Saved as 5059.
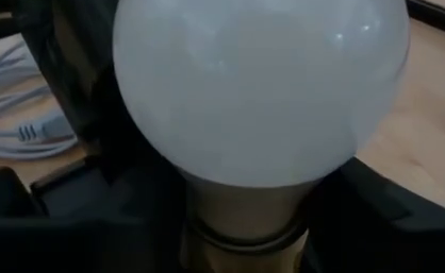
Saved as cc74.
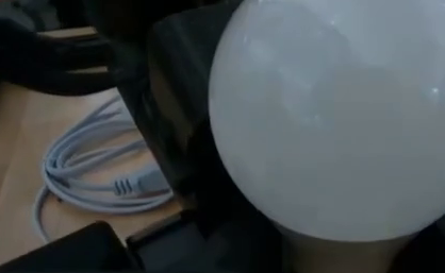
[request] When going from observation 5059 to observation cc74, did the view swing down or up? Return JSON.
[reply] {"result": "up"}
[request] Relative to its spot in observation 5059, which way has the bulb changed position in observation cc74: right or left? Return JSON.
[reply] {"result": "right"}
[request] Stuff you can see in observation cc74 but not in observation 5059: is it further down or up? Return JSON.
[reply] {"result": "up"}
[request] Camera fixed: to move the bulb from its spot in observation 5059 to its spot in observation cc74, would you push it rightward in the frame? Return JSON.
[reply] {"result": "yes"}
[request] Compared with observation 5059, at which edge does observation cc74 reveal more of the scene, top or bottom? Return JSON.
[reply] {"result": "top"}
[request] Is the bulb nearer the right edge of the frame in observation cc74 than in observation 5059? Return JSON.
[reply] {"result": "yes"}
